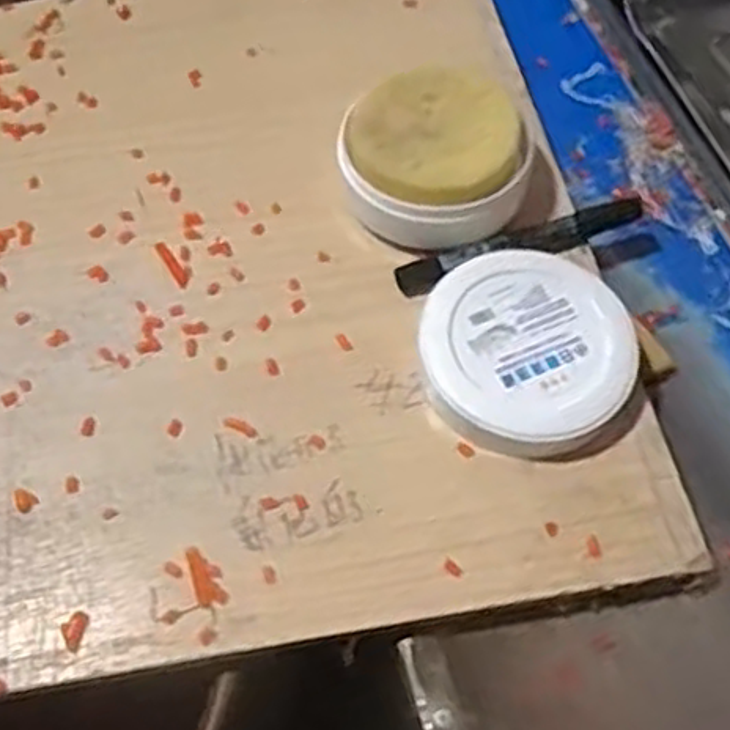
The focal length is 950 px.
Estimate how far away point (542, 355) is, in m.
0.452
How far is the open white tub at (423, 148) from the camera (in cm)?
51.4
